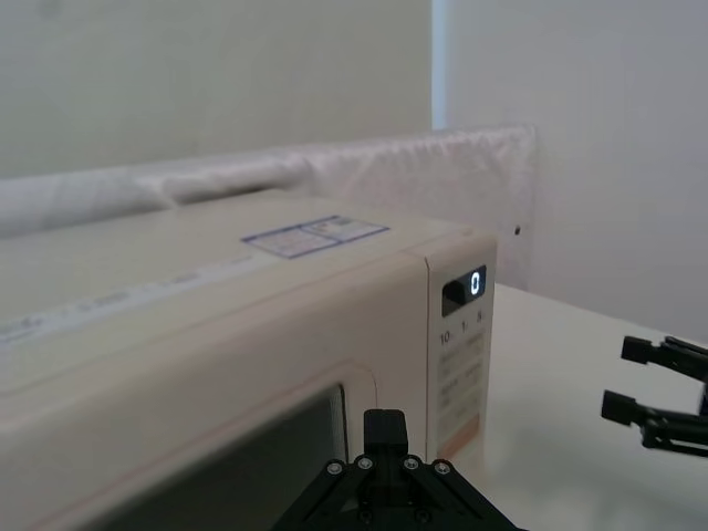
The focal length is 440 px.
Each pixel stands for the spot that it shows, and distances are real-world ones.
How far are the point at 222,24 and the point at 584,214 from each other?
73.7 centimetres

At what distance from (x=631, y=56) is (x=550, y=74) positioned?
13.7 cm

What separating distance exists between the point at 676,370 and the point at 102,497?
36.0cm

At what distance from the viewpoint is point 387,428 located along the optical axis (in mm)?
159

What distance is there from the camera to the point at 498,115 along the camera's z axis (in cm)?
93.8

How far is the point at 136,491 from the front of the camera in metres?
0.167

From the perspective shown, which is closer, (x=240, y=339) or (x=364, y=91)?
(x=240, y=339)

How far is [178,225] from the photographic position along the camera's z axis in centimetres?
36.9

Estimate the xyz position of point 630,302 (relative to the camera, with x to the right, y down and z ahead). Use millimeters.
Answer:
(545, 74, 871)

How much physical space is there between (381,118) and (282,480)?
726mm

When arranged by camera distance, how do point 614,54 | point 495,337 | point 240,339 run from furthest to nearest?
point 614,54 > point 495,337 > point 240,339

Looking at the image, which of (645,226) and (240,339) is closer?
(240,339)

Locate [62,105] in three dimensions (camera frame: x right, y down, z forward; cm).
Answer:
(-31.3, -17.0, 46.1)

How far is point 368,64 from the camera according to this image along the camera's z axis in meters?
0.780

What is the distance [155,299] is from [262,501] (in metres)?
0.117

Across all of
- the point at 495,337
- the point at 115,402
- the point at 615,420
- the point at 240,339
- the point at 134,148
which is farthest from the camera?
the point at 495,337

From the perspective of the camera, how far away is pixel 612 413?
0.282m

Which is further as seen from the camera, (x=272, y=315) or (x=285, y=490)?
(x=285, y=490)

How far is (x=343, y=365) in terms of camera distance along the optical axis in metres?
0.233

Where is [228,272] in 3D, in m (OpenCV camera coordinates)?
(-0.074, 0.004, 0.252)

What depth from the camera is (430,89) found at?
3.037 feet

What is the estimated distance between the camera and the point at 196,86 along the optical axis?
55.7cm

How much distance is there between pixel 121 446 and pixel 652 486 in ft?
1.506
